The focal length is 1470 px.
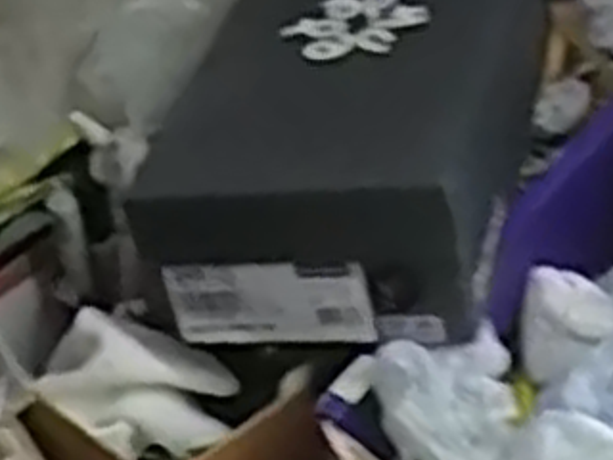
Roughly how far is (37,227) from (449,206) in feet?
0.975

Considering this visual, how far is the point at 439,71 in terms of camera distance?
729 millimetres

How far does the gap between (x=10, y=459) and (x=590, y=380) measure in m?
0.297

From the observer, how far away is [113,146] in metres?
0.831

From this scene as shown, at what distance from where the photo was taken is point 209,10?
0.832m

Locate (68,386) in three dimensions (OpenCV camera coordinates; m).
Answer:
(-0.125, 0.082, 0.762)

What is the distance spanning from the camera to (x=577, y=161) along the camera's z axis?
31.38 inches

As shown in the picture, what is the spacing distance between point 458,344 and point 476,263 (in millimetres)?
40

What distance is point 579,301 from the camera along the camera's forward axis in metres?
0.791

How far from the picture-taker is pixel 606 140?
0.823 meters

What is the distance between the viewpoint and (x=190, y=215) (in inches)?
27.73

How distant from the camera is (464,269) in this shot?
2.226ft

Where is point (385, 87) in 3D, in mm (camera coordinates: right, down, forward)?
(39, -71, 740)

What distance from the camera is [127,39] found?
83.7 centimetres

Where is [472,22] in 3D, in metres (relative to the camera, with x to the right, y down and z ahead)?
(0.082, -0.103, 0.742)
